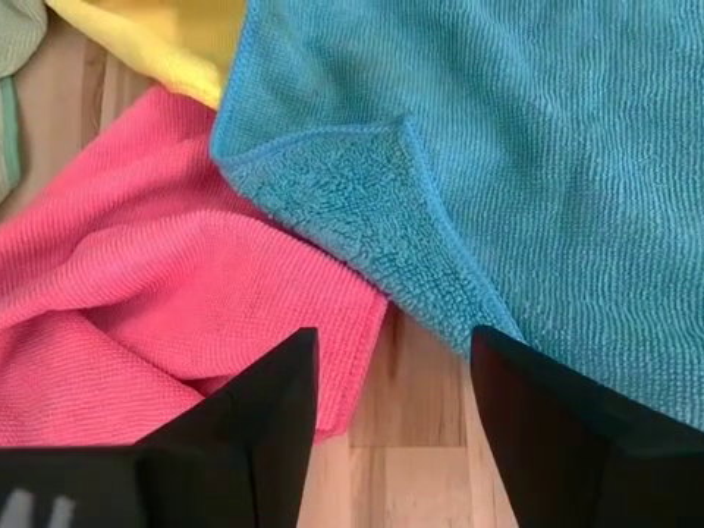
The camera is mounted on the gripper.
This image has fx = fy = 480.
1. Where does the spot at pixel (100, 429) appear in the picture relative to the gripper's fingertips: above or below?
Below
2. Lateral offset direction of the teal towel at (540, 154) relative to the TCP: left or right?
Right
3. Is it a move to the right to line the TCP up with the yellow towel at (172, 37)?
No
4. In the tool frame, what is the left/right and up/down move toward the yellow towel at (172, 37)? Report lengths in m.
0.097 meters left and 0.079 meters up
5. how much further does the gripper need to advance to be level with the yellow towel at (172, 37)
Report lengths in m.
0.151 meters
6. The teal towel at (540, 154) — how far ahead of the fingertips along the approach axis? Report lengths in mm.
87 millimeters
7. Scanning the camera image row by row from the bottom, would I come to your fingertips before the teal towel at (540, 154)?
Yes
